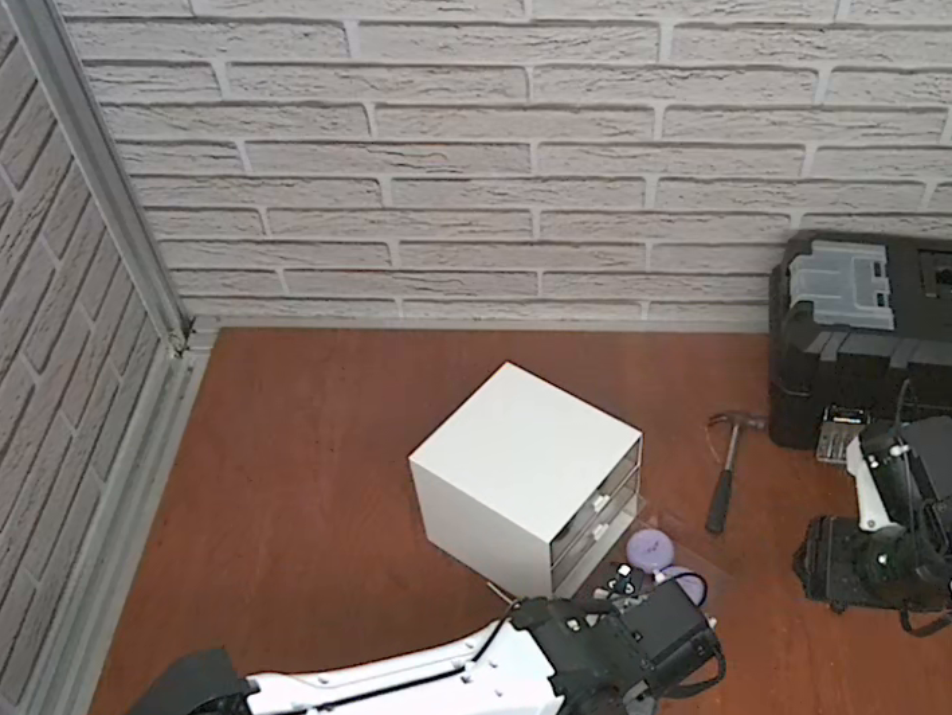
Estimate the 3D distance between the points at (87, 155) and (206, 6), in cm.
21.8
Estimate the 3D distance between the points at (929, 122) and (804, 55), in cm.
16.7
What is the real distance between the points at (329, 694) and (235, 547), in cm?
58.6
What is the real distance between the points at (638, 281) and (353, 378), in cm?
36.9
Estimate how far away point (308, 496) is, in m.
1.069
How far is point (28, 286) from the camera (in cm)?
94.6
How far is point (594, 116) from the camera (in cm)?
103.9
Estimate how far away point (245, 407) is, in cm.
114.7
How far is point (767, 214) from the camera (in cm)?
113.9
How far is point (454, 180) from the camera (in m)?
1.101
